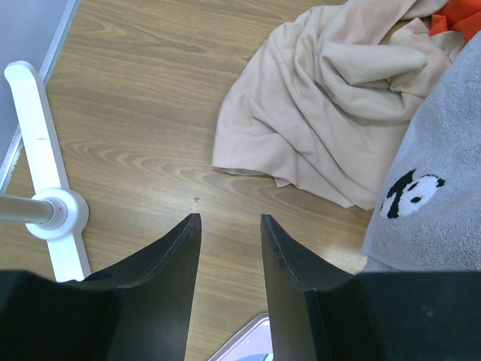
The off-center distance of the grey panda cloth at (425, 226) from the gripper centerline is 4.8 in right.
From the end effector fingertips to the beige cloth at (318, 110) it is 9.6 in.
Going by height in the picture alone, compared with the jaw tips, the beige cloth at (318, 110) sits higher.
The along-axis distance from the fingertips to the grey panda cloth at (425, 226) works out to 0.6 in.
